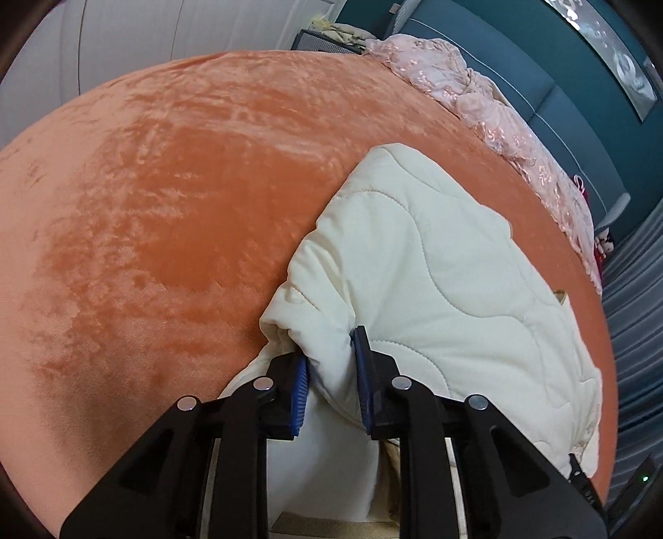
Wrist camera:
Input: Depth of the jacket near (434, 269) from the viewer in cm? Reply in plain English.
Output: Roughly 15.2 cm.
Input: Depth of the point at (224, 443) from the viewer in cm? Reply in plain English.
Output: Roughly 4.9 cm.
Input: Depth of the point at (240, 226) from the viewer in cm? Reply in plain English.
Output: Roughly 15.0 cm.
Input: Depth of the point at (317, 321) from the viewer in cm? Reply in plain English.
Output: Roughly 10.6 cm.
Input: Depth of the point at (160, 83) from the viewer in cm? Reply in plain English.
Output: Roughly 19.2 cm.
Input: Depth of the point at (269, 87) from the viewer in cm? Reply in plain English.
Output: Roughly 27.2 cm.
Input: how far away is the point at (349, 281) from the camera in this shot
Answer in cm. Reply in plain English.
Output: It's about 12.6 cm away.
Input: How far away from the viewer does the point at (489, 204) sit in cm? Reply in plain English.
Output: 37.6 cm from the camera.
